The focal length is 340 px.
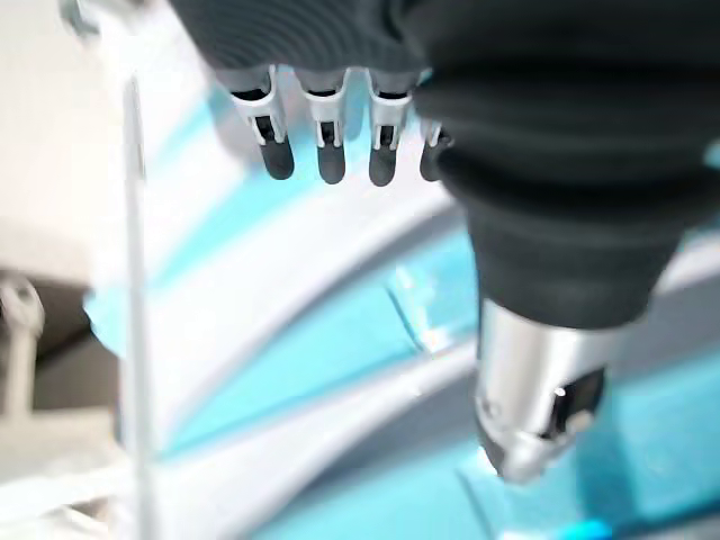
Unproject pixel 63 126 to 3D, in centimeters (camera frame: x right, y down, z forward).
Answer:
(-50.7, -29.9, 60.4)

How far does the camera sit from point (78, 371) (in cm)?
118.6

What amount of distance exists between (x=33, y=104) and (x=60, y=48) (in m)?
0.110

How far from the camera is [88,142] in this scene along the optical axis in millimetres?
638

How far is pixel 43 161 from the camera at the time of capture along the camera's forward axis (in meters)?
0.642

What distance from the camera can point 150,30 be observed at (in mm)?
336

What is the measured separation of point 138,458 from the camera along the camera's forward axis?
0.173 meters

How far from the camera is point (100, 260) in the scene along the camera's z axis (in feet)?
1.209

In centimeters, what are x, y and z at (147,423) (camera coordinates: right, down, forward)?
(-10.5, 6.3, 17.7)

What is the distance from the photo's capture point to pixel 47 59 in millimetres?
521

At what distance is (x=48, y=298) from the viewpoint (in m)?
0.936

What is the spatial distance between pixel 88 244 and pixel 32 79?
15.16 inches

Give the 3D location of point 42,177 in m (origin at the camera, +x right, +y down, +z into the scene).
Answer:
(-0.599, -0.233, 0.665)

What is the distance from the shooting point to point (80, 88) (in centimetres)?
56.5
